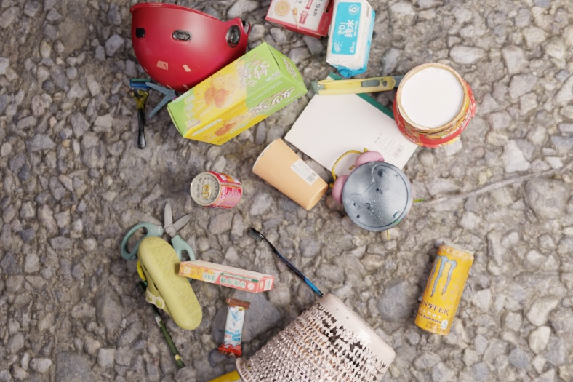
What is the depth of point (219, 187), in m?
1.186
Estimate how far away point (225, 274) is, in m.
1.194
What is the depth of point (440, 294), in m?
1.063
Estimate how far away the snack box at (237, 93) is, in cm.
118.2
